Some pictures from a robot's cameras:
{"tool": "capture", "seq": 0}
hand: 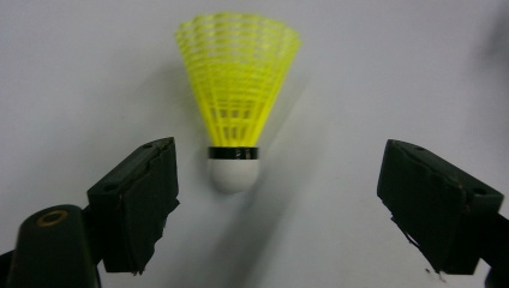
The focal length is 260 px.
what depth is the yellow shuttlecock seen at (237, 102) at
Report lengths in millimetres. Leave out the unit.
120
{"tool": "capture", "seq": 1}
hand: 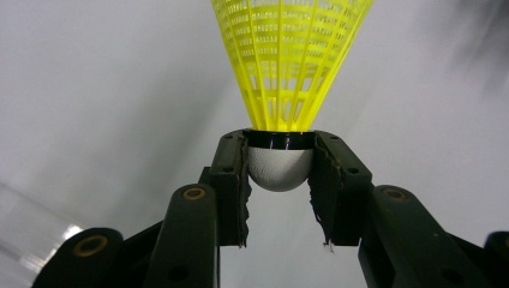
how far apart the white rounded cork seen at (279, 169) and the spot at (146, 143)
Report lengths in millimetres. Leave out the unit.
157
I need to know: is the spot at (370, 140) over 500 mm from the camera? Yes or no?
no
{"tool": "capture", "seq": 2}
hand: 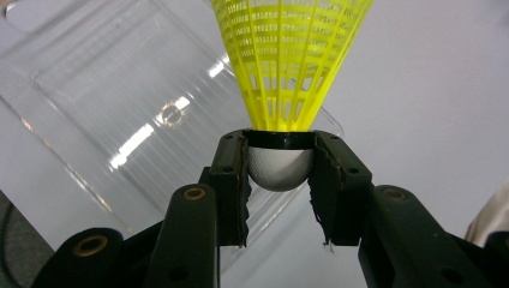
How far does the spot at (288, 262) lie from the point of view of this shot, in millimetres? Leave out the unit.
252
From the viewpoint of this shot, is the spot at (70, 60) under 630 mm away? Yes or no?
yes
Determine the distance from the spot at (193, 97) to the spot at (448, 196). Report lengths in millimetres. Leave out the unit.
289
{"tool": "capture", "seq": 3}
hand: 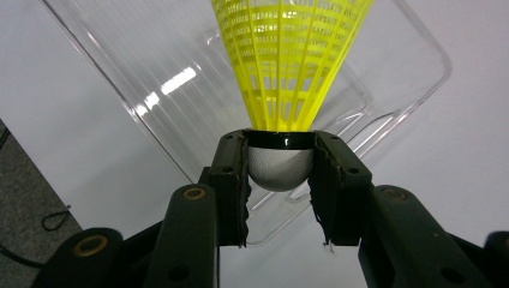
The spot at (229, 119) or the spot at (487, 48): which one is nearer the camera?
spot at (229, 119)
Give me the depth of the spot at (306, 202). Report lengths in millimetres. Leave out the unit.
209
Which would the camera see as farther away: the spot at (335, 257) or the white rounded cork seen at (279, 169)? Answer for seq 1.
spot at (335, 257)
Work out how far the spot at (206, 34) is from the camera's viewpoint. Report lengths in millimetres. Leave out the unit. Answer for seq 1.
233
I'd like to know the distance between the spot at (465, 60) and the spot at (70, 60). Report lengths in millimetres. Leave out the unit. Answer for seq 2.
435
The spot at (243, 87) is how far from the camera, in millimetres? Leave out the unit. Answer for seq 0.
119
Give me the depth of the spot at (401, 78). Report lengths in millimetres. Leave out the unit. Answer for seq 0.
185
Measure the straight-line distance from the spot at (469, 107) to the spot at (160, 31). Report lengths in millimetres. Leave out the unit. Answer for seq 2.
355
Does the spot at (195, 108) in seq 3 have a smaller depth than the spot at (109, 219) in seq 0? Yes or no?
no
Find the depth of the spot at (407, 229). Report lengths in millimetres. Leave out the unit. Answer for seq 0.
82
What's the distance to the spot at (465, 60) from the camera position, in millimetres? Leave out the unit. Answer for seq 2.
303
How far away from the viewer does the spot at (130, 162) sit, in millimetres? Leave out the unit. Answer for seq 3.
194
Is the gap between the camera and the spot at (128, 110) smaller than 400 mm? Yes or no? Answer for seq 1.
yes
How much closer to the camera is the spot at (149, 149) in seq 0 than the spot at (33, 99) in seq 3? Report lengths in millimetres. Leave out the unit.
104
